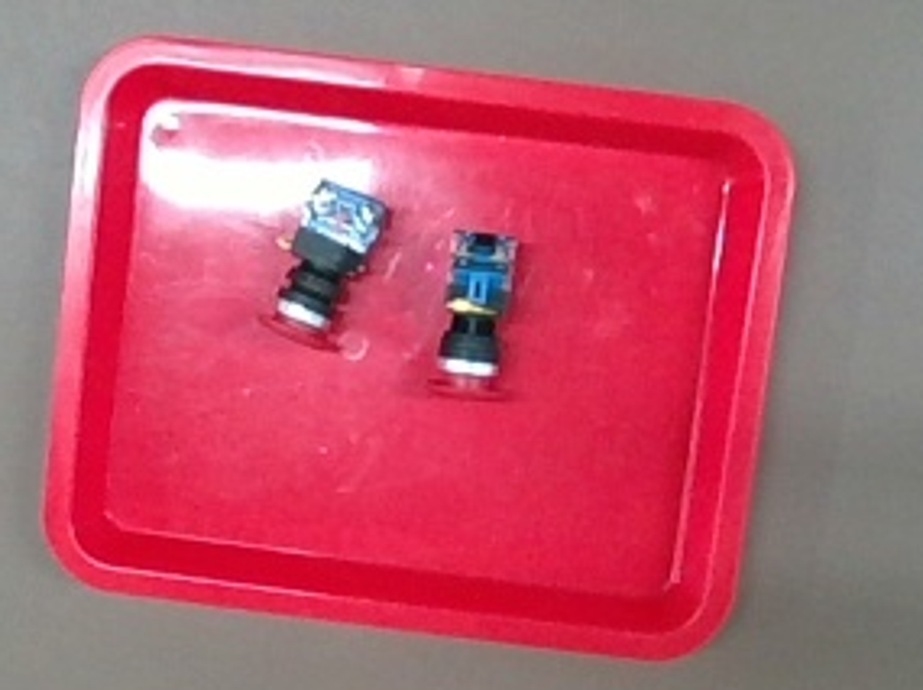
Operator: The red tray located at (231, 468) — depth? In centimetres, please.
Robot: 62.6 centimetres
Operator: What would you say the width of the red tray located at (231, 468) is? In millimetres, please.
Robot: 332 millimetres
